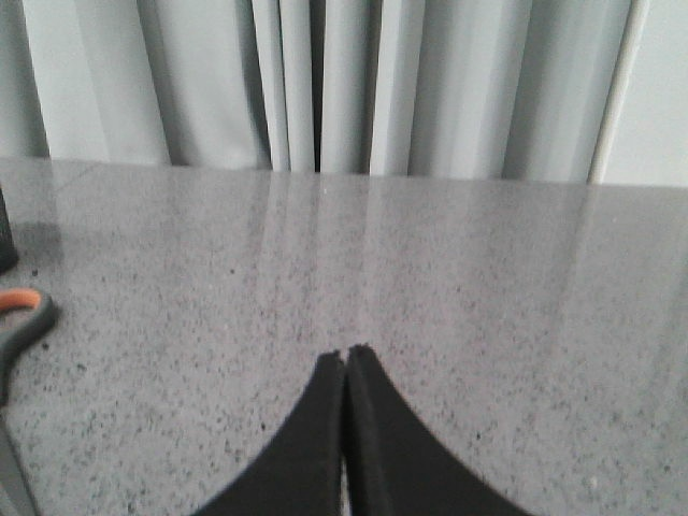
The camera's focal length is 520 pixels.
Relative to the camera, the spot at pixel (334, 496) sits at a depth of 6.4 cm.
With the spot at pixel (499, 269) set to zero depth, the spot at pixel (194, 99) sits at 21.7 cm.
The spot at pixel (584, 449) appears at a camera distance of 22.7 cm.
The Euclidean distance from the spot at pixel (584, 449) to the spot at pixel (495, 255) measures 20.8 cm.
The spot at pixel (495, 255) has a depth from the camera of 41.8 cm.
